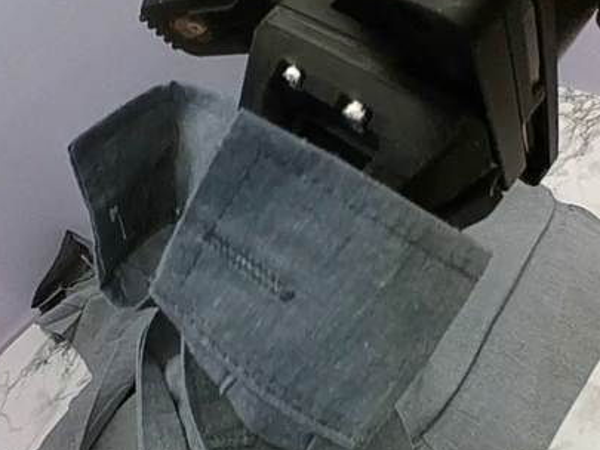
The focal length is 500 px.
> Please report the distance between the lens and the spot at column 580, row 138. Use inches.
20.6
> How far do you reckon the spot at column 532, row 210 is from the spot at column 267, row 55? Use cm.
42.9
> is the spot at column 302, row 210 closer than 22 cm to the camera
Yes
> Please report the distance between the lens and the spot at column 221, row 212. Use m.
0.093
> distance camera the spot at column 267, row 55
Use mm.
115
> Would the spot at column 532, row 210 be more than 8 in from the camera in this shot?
Yes
